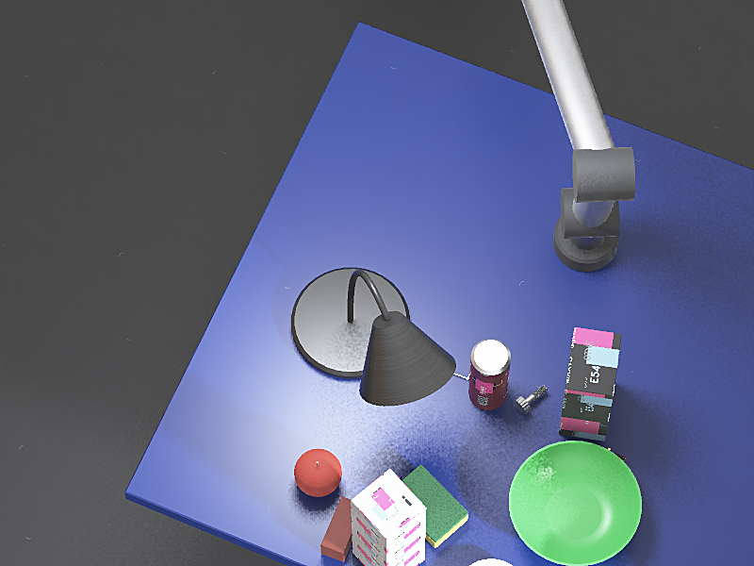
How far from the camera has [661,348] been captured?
389.6cm

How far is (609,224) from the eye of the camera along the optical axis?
12.606 ft

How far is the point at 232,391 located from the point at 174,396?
0.079m

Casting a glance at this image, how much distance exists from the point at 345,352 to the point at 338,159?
1.000 ft

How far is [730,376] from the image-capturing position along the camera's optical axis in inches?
152.68

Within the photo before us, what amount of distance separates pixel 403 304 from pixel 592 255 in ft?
0.886

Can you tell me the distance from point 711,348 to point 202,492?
72.7 cm

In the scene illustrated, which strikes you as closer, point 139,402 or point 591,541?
point 591,541

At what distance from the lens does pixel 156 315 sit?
15.064 feet

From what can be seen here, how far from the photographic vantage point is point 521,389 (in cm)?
387.2

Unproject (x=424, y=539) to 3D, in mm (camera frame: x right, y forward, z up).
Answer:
(62, 3692, -334)

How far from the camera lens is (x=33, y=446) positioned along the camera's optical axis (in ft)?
14.760

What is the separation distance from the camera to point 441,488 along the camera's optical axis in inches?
148.96

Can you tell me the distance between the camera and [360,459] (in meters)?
3.831

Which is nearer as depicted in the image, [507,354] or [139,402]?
[507,354]

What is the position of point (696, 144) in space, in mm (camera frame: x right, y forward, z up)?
(532, 4714, 230)
